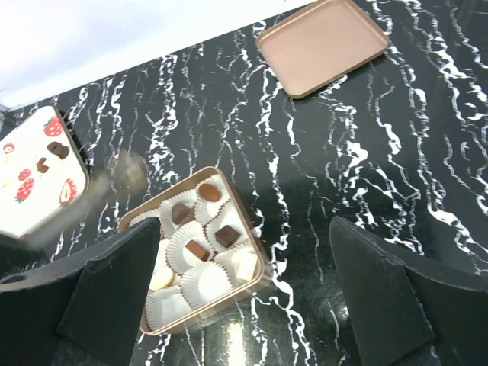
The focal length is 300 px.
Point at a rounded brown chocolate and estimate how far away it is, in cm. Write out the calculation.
Location: (209, 192)
Endpoints: (199, 187), (220, 198)
Apparent size = √((220 - 199)² + (198 - 187)²) = 24 px
Real size ≈ 3.7 cm
Distance from the camera = focal length · real size / apparent size = 300 · 3.7 / 24 = 46.2 cm
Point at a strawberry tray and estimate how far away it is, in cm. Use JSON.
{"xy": [43, 171], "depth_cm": 64.9}
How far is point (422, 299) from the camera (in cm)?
7.1
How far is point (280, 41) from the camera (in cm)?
57.3
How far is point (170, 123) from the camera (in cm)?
58.6
